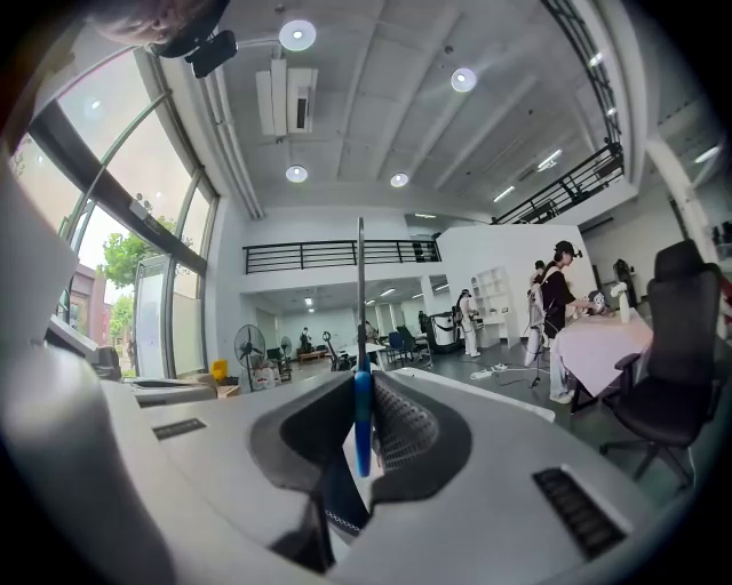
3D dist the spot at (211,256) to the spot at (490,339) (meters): 6.32
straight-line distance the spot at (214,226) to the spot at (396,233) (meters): 4.85
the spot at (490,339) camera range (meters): 3.51
